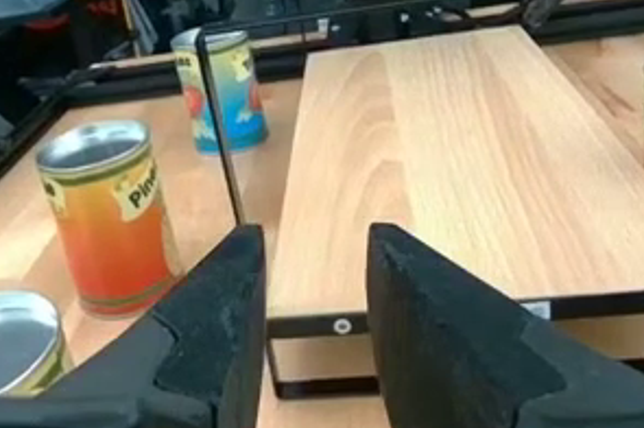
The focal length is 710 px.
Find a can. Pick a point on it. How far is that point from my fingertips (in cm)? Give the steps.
Where the fingertips would meet: at (312, 251), depth ≈ 11.0 cm
Can: at (97, 164), depth ≈ 38.2 cm
Forward = object depth − fingertip depth = 38.2 − 11.0 = 27.2 cm
Right of the fingertips ≈ -9.1 cm
Down from the fingertips ≈ 0.1 cm
Straight-line distance = √(forward² + right² + down²) = √(27.2² + (-9.1)² + 0.1²) = 28.7 cm
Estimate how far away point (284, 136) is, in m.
0.63
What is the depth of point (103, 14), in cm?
249.4
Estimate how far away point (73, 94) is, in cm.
81.0
